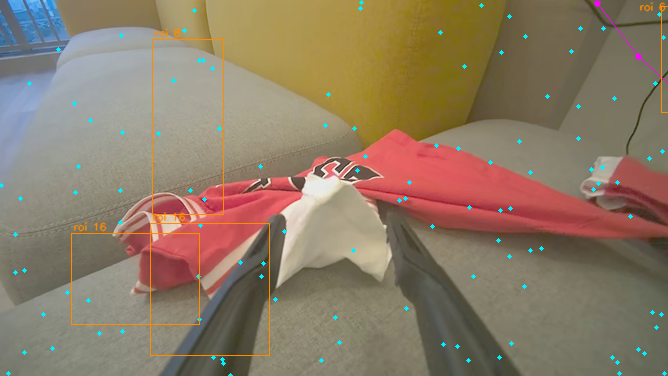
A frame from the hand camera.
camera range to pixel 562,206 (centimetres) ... 18.9
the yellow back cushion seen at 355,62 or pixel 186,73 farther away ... pixel 186,73
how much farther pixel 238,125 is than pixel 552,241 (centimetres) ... 23.1
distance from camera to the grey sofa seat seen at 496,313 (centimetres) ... 15.4
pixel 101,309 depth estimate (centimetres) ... 15.7
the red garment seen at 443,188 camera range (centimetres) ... 21.0
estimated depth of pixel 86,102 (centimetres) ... 48.2
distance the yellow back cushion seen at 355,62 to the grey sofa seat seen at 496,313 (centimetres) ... 48.5
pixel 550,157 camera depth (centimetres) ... 35.1
